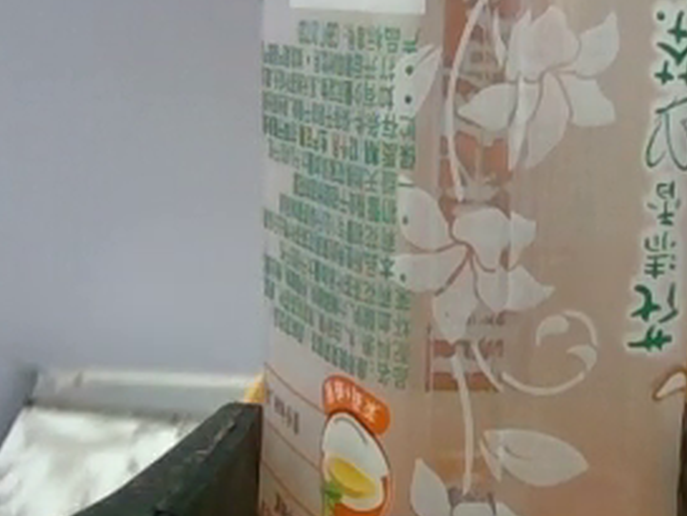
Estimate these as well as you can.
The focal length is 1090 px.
<question>Of pixel (202, 61) and pixel (335, 308), which sits deeper in the scene?</question>
<answer>Between pixel (202, 61) and pixel (335, 308), the more distant from the lens is pixel (202, 61).</answer>
<question>From the orange bottle at (494, 310), how far is pixel (202, 61)?</question>
<answer>The straight-line distance between the orange bottle at (494, 310) and pixel (202, 61) is 392 mm.</answer>
<question>The orange bottle at (494, 310) — depth?</question>
<answer>Looking through the camera, the orange bottle at (494, 310) is about 109 mm away.</answer>
